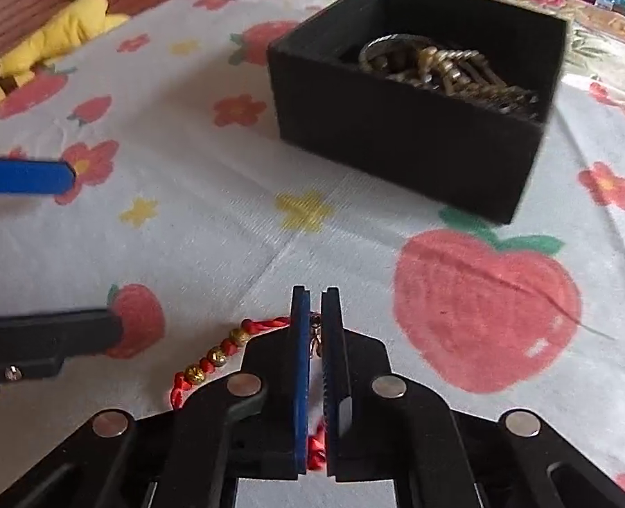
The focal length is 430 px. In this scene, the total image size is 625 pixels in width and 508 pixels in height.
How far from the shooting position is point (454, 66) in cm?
20.7

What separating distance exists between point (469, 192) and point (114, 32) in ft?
1.23

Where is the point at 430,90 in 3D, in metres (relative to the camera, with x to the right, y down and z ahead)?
(0.045, -0.061, 0.148)

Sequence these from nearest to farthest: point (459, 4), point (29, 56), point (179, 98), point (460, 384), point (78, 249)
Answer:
point (460, 384) → point (78, 249) → point (459, 4) → point (179, 98) → point (29, 56)

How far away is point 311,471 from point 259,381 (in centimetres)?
6.3

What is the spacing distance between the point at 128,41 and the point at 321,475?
0.38 m

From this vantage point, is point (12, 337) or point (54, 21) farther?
point (54, 21)

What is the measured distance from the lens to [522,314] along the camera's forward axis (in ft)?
0.50

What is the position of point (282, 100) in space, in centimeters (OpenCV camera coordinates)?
(-1.5, -7.4, 19.7)

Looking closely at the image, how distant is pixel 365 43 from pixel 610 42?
1033 millimetres

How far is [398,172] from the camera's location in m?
0.19

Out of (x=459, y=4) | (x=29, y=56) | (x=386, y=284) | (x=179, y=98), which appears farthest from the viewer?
(x=29, y=56)

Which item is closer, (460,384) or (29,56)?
(460,384)

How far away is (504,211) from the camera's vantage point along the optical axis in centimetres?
17.1

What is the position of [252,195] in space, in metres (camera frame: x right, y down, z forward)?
(-0.028, -0.027, 0.200)

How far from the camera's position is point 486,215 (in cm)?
17.8

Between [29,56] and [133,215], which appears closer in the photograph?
[133,215]

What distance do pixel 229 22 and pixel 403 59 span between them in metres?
0.18

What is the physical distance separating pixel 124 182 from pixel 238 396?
17.4cm

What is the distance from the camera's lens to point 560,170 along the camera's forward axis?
19.5 cm

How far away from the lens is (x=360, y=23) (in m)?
0.23

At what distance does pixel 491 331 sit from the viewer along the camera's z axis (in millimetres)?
150

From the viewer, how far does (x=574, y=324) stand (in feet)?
0.48
